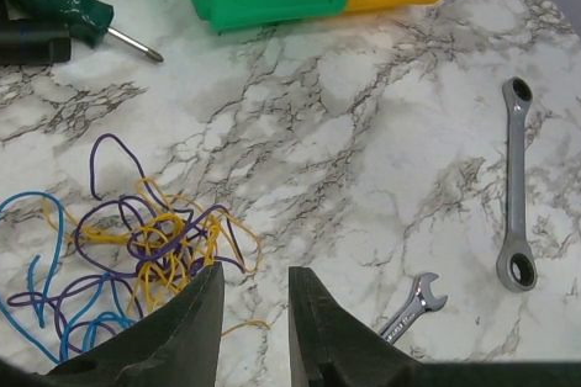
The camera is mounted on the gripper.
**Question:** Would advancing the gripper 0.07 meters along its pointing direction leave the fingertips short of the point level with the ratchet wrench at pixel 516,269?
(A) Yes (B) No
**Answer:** (A)

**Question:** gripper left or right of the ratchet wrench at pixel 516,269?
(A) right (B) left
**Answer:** (B)

